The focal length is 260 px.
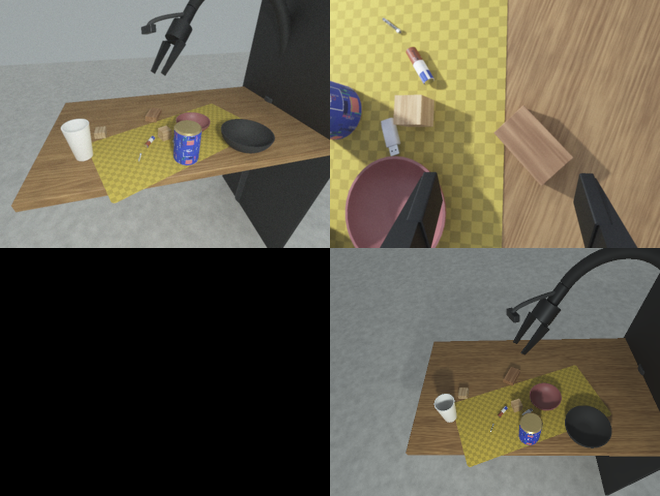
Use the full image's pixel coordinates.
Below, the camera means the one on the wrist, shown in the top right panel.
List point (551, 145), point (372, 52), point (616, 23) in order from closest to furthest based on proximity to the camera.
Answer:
point (551, 145) < point (616, 23) < point (372, 52)

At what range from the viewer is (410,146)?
0.331m

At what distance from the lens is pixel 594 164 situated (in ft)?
0.940

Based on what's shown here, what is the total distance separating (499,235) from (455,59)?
0.715ft

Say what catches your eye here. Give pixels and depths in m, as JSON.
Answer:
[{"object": "cube", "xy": [413, 111], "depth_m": 0.298}, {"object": "block", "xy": [533, 145], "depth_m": 0.279}, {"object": "plug", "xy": [391, 136], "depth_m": 0.327}, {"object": "battery", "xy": [420, 65], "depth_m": 0.323}, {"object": "bolt", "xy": [393, 27], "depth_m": 0.347}, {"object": "bowl", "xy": [383, 200], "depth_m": 0.327}]

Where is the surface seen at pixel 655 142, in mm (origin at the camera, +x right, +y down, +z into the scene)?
(169, 19, 277)

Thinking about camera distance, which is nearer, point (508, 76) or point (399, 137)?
point (508, 76)

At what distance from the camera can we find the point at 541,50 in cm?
31.0

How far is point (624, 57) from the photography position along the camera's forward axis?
0.291 meters

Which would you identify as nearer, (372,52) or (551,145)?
(551,145)

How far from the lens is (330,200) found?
34.7 cm

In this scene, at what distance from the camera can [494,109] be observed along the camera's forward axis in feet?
1.030

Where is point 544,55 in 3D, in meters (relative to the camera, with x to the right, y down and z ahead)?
(0.059, -0.081, 0.309)

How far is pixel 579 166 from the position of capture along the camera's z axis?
0.289m

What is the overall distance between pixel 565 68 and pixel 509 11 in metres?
0.100

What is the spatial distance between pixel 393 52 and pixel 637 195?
340 millimetres

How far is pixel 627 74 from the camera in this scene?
28.8 cm

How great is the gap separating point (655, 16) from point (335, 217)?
45.6 centimetres
